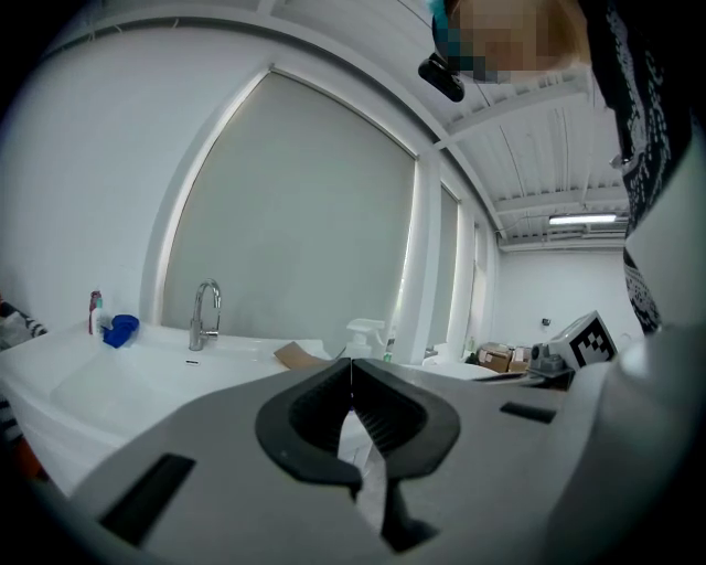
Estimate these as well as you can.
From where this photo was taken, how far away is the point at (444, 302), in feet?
6.3 ft
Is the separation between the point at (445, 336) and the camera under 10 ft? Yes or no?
yes
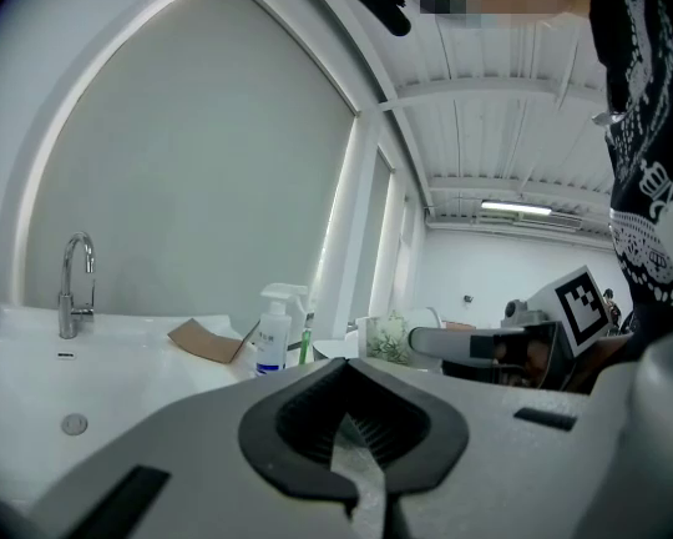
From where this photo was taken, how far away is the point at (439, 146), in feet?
6.9 ft
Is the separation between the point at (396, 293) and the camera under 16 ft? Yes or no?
yes
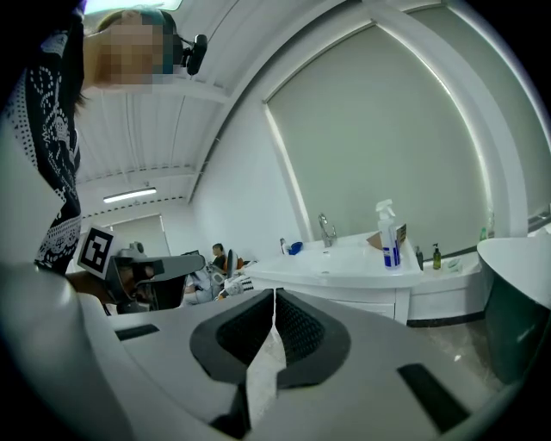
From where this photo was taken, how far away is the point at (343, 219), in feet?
3.4 ft
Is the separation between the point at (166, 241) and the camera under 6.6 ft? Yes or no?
no
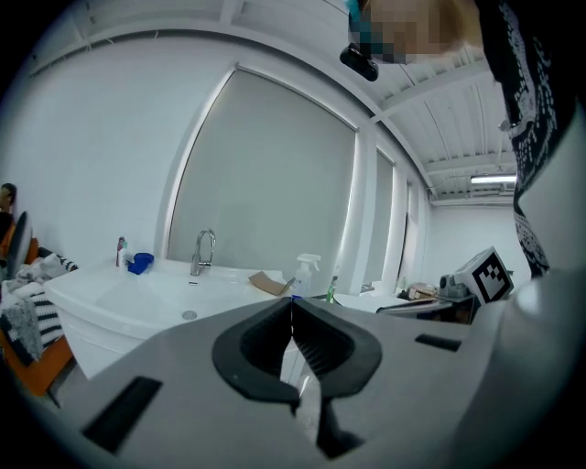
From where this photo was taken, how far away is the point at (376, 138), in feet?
4.9 ft
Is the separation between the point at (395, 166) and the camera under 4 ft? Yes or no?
no
